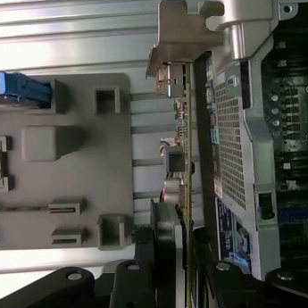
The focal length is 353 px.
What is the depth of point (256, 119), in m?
0.274
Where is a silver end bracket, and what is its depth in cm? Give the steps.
Position in the image: (179, 31)
Edge pixels: (157, 38), (223, 38)
Apparent span = 223 - 157 = 66 px
Physical span ≈ 2.5 cm
Depth = focal length * physical span / apparent span = 353 * 2.5 / 66 = 13.4 cm
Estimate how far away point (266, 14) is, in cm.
25.7
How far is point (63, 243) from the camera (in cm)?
40.2
